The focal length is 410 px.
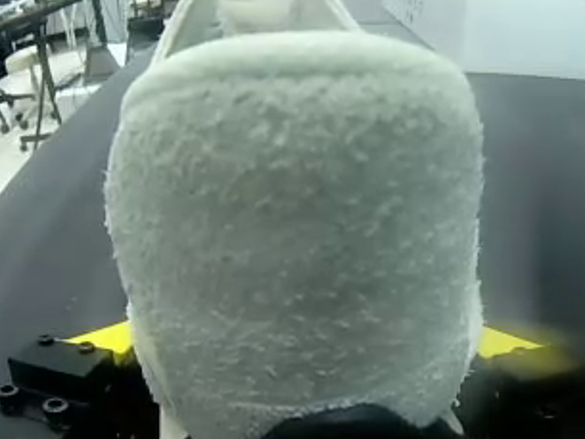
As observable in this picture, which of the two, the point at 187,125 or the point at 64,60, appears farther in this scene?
the point at 64,60

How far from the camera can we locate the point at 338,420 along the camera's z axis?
6.3 centimetres

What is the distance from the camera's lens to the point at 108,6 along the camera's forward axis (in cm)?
168.1

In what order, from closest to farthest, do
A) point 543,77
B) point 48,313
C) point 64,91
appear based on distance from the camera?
1. point 48,313
2. point 543,77
3. point 64,91

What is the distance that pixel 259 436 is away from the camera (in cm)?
6.6

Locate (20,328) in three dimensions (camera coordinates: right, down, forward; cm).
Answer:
(-11.9, 5.1, 14.5)

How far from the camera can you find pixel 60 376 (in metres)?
0.067

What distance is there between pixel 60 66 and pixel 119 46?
2.050m

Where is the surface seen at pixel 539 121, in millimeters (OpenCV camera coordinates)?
(192, -72, 266)

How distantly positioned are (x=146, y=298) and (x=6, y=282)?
0.521 ft

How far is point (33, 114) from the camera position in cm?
231.8

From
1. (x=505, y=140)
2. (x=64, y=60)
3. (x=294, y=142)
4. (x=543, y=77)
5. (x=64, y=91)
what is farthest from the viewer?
(x=64, y=60)

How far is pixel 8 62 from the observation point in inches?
77.40

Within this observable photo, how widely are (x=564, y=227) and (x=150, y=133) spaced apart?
20.0cm

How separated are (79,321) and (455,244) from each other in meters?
0.150

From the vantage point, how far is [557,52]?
33.1 centimetres

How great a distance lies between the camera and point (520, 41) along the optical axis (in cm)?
32.7

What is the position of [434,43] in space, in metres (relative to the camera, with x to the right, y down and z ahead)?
(0.161, -0.199, 0.409)

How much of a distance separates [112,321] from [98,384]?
86 millimetres

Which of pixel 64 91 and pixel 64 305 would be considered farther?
pixel 64 91

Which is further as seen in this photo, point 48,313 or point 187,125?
point 48,313

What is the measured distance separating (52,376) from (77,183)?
7.72 inches

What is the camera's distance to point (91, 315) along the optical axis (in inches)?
6.00
